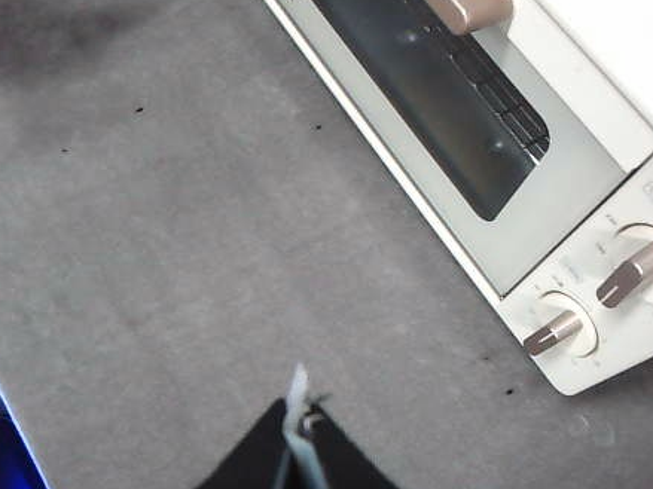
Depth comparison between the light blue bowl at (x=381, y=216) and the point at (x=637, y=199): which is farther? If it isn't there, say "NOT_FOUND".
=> NOT_FOUND
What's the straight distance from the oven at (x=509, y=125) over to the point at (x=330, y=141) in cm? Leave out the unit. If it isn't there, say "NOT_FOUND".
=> 16.6
